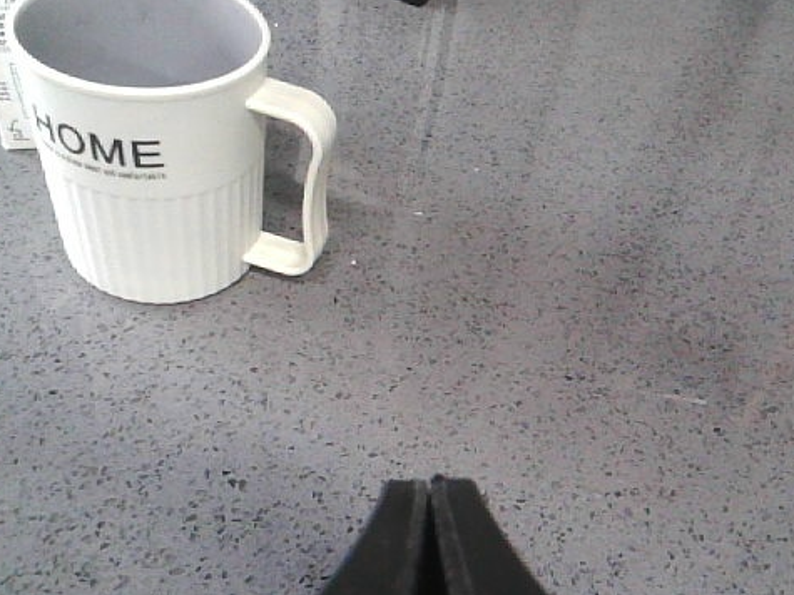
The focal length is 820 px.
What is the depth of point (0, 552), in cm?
24.4
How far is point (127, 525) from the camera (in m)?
0.26
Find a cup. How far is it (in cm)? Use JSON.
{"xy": [127, 147], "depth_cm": 26.0}
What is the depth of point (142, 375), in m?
0.29
